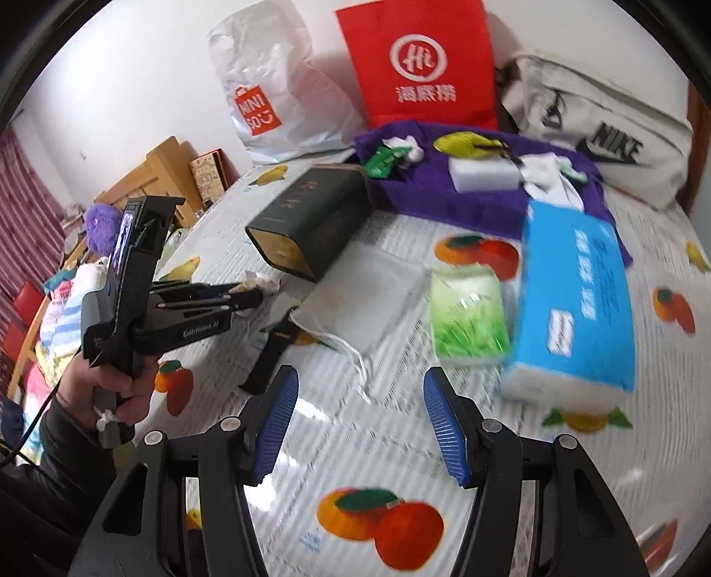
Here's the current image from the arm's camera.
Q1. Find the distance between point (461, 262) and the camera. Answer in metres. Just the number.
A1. 0.240

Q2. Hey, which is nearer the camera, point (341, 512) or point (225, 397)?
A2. point (341, 512)

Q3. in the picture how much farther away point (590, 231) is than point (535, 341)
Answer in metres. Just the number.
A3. 0.026

